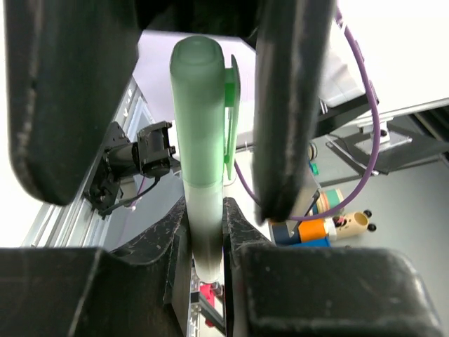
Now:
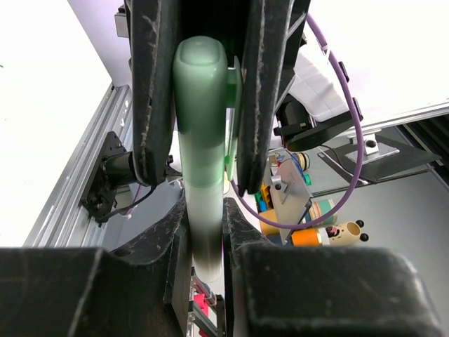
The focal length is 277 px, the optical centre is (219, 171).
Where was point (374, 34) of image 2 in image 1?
[388, 17]
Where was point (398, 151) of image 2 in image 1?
[411, 140]
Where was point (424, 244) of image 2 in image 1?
[433, 235]
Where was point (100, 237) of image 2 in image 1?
[104, 230]
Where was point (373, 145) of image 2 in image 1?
[384, 134]
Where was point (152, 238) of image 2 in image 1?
on the gripper
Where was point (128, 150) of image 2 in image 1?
[131, 141]
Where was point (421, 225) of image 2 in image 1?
[431, 215]
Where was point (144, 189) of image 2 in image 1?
[149, 180]
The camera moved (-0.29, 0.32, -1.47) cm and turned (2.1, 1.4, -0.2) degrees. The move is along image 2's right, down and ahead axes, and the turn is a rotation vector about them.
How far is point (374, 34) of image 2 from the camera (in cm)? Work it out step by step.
Same point in image 1: (388, 17)
Lens distortion: small
Without the rotation = (388, 17) rotated by (-2.1, -1.4, 0.2) degrees = (376, 33)
Disparity in x = 376 - 374 = 2 px, too small to triangulate
Depth ≈ 64.7 cm
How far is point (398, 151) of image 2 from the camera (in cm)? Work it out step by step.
Same point in image 1: (411, 140)
Lens distortion: small
Without the rotation = (411, 140) rotated by (-2.1, -1.4, 0.2) degrees = (401, 151)
Disparity in x = 401 - 398 = 3 px, too small to triangulate
Depth ≈ 82.9 cm
